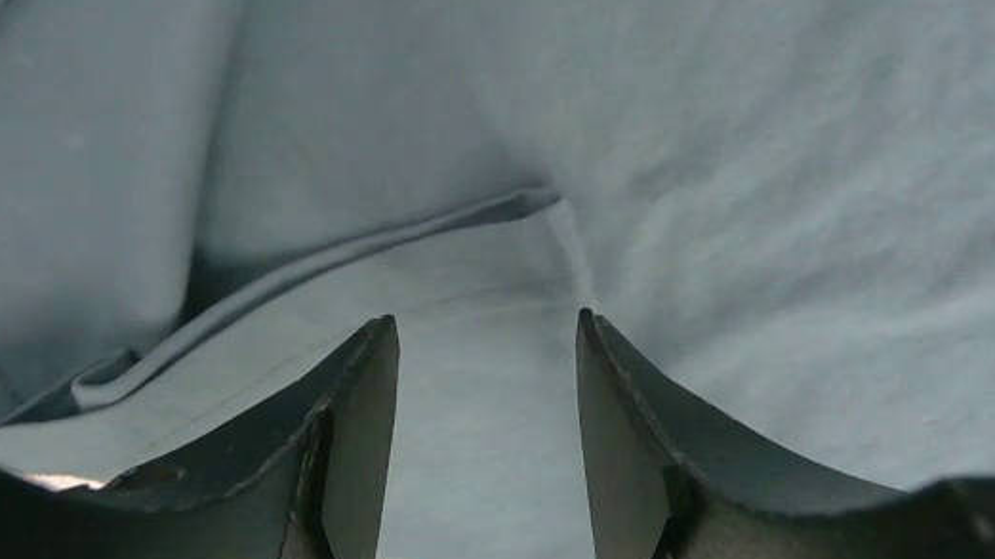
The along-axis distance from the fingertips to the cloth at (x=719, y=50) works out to 4.1 cm.
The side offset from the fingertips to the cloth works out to 4.7 cm to the right.
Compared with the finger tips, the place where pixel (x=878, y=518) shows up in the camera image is lower.
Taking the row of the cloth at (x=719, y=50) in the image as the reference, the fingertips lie below it.
